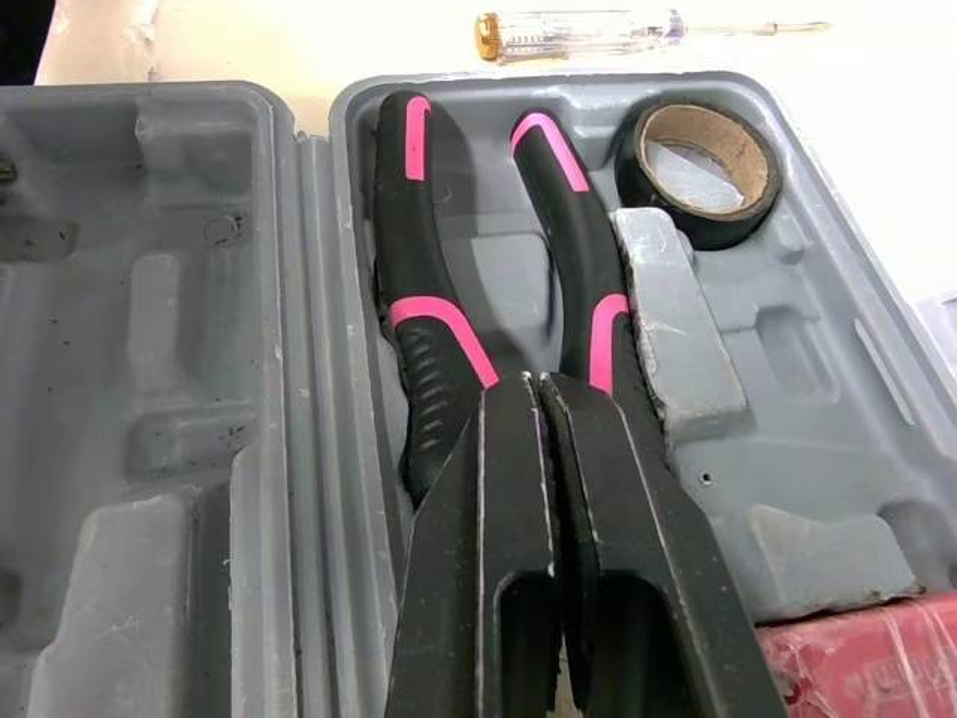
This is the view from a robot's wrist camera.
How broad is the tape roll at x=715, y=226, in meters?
I'd put it at 0.038 m.
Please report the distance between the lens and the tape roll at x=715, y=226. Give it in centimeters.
13.5 cm from the camera.
